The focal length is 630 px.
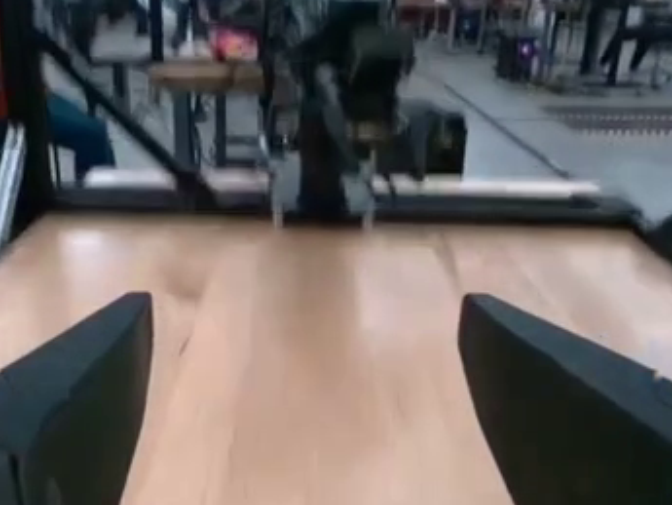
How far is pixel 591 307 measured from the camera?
590 millimetres

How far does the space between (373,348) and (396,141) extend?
18.8 cm

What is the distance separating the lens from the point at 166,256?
650mm

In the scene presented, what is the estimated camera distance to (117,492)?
0.290ft

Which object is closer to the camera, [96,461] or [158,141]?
[96,461]

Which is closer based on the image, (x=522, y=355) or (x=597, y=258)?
(x=522, y=355)

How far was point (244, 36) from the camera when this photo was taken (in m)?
1.810

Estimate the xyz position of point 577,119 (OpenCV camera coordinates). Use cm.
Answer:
(125.5, -70.1, 347.0)

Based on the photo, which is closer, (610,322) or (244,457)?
(244,457)

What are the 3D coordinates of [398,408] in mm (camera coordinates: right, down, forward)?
(41, 106, 444)

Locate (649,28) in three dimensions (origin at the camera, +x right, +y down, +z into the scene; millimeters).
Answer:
(1859, -1345, 3965)

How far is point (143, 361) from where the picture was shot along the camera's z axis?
0.096 metres

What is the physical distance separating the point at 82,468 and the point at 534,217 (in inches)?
29.46

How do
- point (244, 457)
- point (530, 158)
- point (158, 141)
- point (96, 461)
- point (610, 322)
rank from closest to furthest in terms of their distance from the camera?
point (96, 461)
point (244, 457)
point (610, 322)
point (158, 141)
point (530, 158)

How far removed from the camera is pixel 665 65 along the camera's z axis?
416.8cm

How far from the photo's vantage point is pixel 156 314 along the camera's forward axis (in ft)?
1.772

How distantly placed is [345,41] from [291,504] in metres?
0.410

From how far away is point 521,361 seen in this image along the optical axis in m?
0.091

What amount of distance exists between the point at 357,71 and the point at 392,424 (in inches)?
12.07

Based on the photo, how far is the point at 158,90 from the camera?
162.6 centimetres

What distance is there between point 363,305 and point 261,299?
0.091 meters

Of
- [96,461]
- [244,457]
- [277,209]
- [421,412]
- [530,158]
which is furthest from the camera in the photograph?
[530,158]

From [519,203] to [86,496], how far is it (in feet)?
2.524
